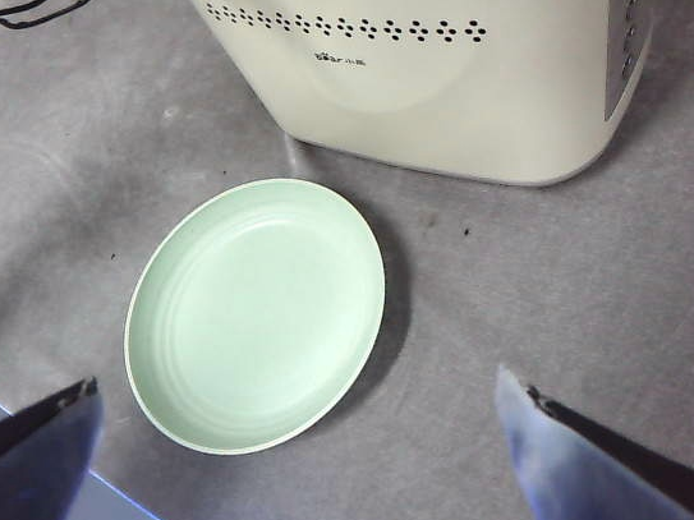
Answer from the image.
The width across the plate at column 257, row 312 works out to 196 mm.
